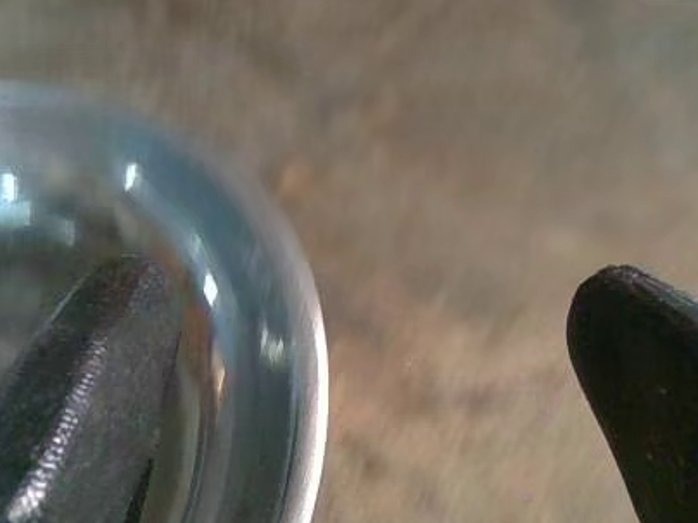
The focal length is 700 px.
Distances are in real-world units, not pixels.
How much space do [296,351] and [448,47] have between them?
13.3cm

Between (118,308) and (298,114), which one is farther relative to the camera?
(298,114)

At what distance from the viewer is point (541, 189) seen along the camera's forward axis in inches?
7.37

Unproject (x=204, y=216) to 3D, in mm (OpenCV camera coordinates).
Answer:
(-32, -10, 155)

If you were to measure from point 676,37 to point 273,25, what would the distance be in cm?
13.7

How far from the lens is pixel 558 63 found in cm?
22.7

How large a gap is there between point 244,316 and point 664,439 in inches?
3.43

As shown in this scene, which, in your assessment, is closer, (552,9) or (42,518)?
(42,518)

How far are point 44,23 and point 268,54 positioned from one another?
8.2 cm

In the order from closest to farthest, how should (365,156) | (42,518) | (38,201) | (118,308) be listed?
(42,518), (118,308), (38,201), (365,156)

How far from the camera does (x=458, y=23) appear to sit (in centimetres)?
24.1

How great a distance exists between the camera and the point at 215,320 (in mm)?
146

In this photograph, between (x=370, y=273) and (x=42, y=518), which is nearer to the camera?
(x=42, y=518)

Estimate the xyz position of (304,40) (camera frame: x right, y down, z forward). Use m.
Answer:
(-0.015, -0.074, 0.232)

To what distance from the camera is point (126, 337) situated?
78mm

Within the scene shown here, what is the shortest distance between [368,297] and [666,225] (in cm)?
8.0

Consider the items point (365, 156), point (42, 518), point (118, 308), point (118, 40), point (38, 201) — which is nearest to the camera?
point (42, 518)

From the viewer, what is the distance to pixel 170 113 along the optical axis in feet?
0.67

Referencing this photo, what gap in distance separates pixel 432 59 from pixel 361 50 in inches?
0.92

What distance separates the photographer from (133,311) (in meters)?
0.08

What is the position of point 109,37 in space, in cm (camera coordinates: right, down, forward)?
(-8.2, -7.7, 23.2)

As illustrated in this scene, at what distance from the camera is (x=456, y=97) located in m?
0.21

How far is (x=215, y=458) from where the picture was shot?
0.426 feet
